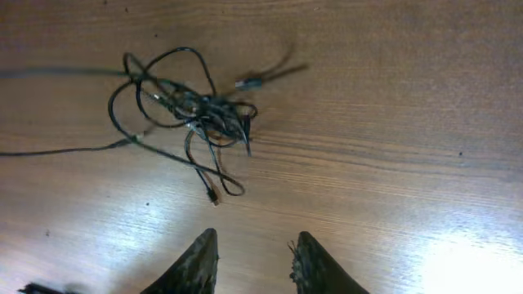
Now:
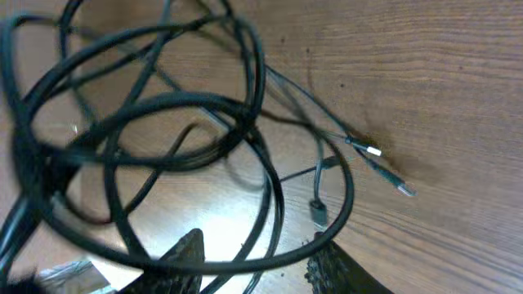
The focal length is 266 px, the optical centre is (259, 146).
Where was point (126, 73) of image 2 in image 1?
out of view
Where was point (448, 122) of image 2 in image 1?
[224, 51]
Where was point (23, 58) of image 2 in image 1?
out of view
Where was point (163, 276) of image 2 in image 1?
on the gripper
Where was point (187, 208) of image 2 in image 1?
[56, 177]
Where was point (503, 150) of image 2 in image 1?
[254, 64]
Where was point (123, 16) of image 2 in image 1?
out of view
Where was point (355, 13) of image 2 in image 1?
out of view
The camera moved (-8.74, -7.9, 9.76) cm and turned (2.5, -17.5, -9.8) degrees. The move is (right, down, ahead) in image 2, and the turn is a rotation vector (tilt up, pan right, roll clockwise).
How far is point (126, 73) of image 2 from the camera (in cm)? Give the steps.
Same point in image 1: out of view, so can't triangulate
Estimated depth ≈ 56.7 cm
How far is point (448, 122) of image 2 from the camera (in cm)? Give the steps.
Same point in image 1: (224, 51)
Lens distortion: small
Corrected for the turn = (224, 51) rotated by (-2.5, 17.5, 9.8) degrees = (321, 65)
Disparity in x = 321 - 448 = -127 px
Pixels from centre = 321 - 259 = 62 px
Depth = (focal length * move right - pixels from centre * move ahead) / disparity = (266 * (-8.74) - 62 * 9.76) / (-127) = (-2324.84 - 605.12) / (-127) = -2929.96 / (-127) = 23.1 cm
